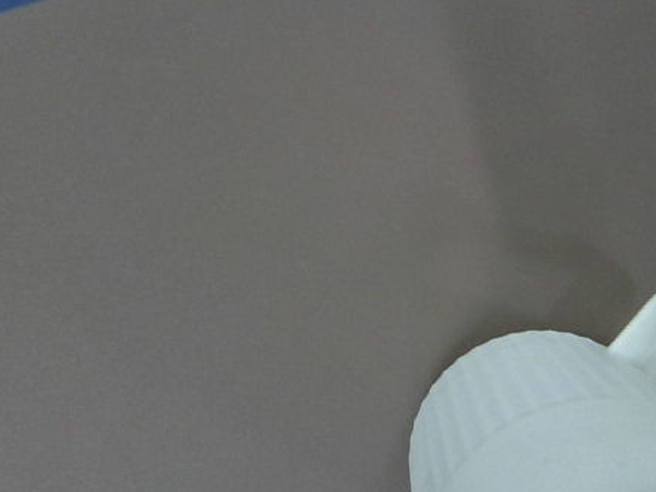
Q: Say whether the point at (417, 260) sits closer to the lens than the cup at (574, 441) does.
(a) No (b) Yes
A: (a) No
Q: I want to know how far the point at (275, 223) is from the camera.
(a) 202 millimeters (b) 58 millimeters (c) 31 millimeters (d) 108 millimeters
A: (a) 202 millimeters
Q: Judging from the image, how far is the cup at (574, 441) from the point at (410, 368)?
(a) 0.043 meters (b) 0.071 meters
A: (b) 0.071 meters
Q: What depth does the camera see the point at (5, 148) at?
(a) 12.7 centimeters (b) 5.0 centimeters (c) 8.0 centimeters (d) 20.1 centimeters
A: (d) 20.1 centimeters
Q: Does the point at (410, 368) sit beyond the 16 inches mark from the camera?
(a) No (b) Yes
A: (a) No
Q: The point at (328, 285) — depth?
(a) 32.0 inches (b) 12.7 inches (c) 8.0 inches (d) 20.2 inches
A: (c) 8.0 inches
